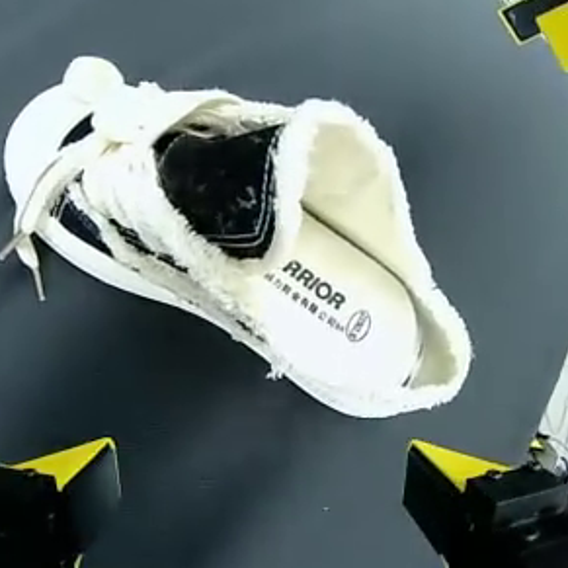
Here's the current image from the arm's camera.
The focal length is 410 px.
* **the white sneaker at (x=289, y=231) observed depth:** 9.8 centimeters.
